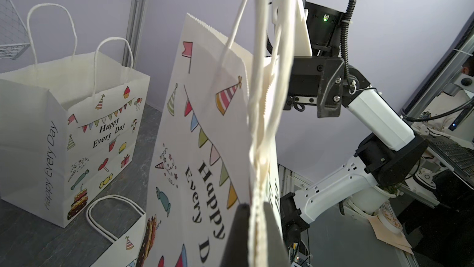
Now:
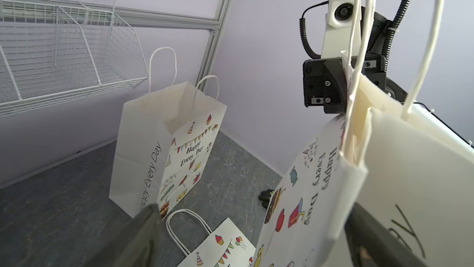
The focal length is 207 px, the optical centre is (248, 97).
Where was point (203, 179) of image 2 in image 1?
[135, 161]
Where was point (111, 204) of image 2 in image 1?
[4, 205]
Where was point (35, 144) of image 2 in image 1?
out of view
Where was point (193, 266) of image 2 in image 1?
[121, 251]
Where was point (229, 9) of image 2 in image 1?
out of view
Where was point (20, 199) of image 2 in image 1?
out of view
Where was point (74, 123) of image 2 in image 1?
out of view
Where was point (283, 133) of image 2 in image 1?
hidden
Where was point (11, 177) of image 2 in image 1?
out of view
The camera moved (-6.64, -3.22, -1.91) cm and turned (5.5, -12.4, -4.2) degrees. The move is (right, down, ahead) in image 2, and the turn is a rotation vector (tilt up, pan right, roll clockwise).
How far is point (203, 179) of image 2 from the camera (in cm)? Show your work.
Match in image 1: (135, 161)
Lens distortion: small, but non-square pixels can throw off triangulation
Estimated depth ≈ 67.4 cm
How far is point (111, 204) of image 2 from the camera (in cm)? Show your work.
Match in image 1: (4, 205)
Lens distortion: small, but non-square pixels can throw off triangulation
Estimated depth ≈ 51.2 cm
